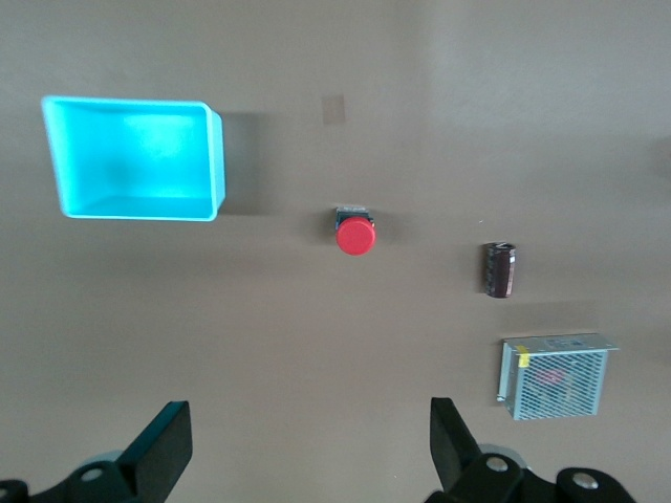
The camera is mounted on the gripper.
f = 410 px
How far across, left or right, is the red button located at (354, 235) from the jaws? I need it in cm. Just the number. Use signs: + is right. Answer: +2.6
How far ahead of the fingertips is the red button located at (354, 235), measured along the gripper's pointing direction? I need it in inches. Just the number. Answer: 10.1
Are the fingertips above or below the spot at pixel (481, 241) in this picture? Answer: below
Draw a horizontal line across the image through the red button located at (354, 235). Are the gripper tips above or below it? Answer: below
